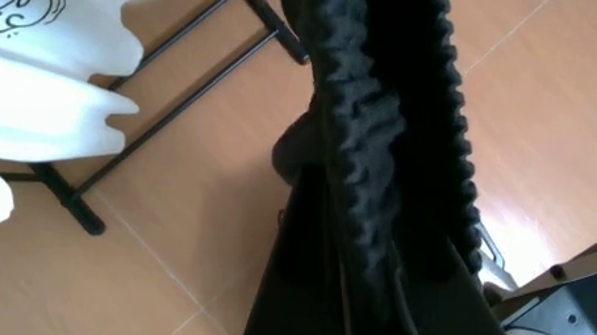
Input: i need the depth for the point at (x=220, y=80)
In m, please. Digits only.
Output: 1.23
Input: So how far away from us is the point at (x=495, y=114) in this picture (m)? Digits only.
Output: 1.26
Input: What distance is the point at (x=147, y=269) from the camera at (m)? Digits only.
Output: 1.23
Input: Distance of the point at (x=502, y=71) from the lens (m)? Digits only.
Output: 1.27
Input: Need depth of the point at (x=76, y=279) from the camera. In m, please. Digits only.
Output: 1.22
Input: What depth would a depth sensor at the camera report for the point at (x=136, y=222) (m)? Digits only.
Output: 1.23
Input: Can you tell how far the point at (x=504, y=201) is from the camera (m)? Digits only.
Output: 1.25
